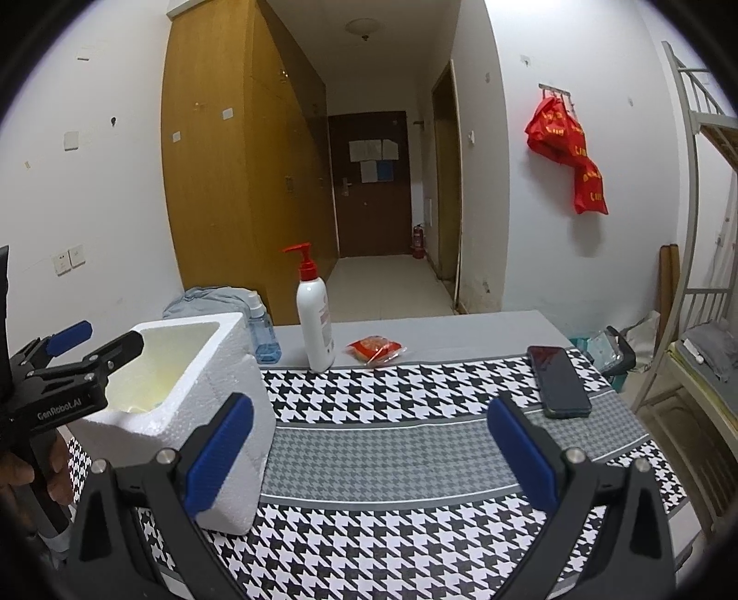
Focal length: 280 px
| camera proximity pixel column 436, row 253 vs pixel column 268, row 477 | Pixel column 268, row 477. |
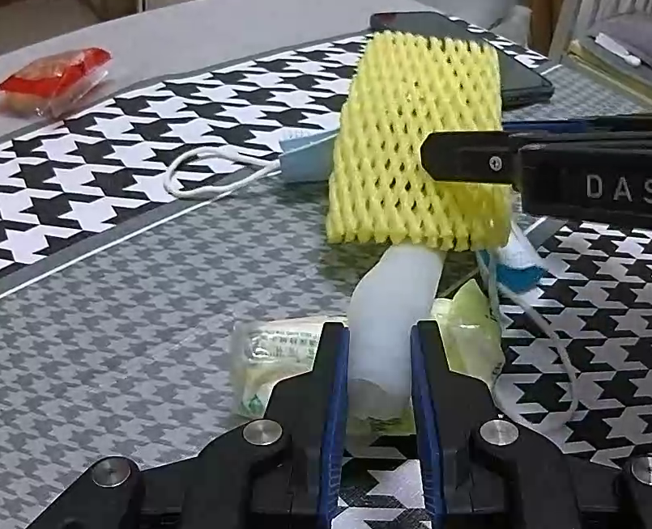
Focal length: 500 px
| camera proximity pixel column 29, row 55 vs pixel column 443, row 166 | Pixel column 443, row 166. |
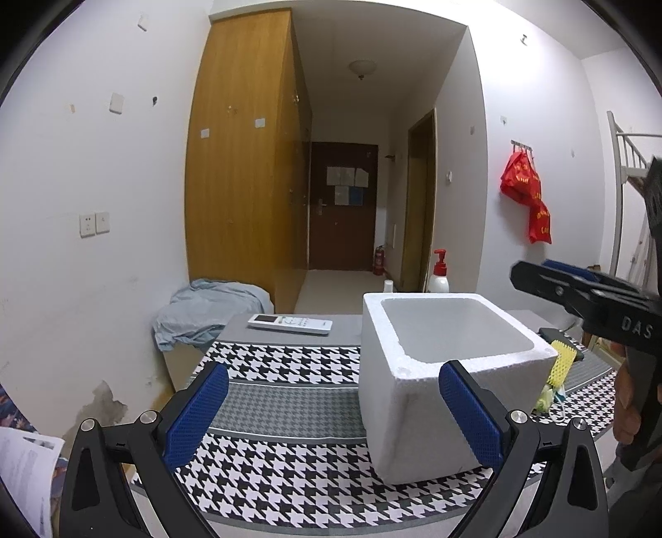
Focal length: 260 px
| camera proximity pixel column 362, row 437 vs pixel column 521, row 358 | Pixel column 521, row 358. |
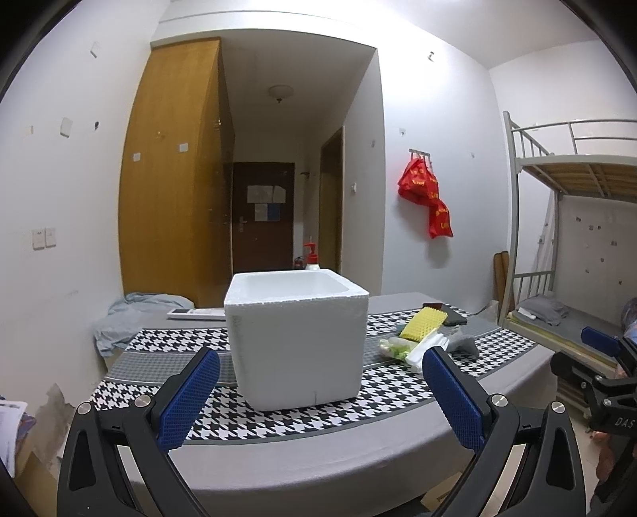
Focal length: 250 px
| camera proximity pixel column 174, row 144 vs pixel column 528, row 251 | Pixel column 174, row 144. |
